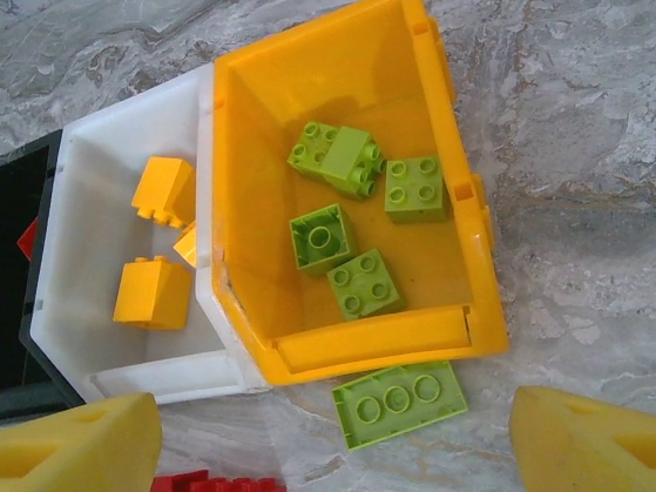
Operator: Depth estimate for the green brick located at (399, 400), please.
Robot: About 23.2 cm
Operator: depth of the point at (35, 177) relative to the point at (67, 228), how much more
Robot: About 6.0 cm
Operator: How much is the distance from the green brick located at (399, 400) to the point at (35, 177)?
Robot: About 30.3 cm
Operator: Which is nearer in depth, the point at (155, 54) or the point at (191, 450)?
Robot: The point at (191, 450)
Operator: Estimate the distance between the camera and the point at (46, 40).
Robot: About 51.3 cm
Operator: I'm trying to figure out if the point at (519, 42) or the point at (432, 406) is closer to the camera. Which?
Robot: The point at (432, 406)
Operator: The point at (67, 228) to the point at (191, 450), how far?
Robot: About 15.5 cm
